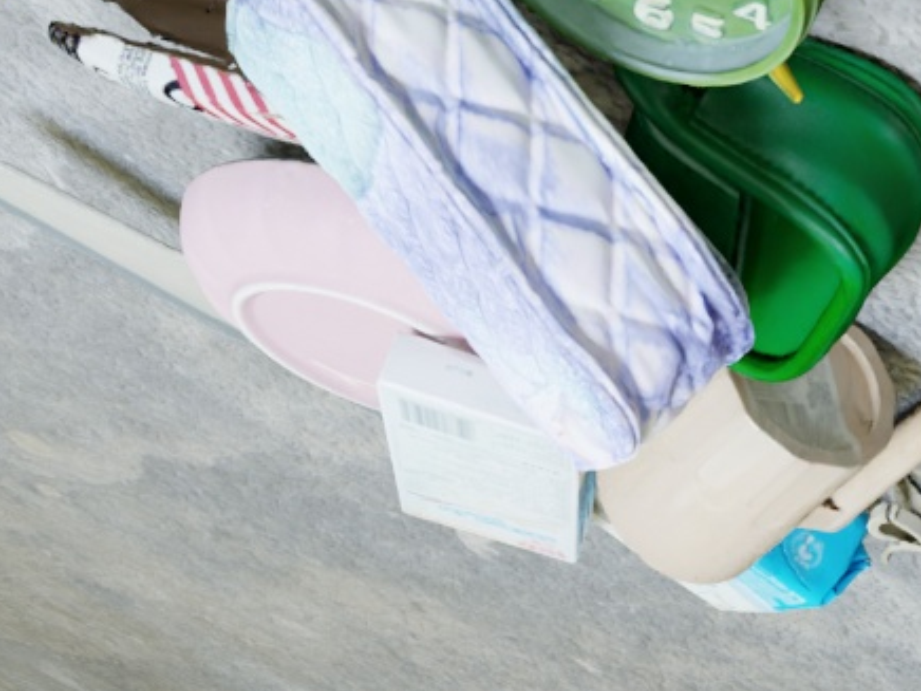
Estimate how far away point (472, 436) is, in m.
0.809
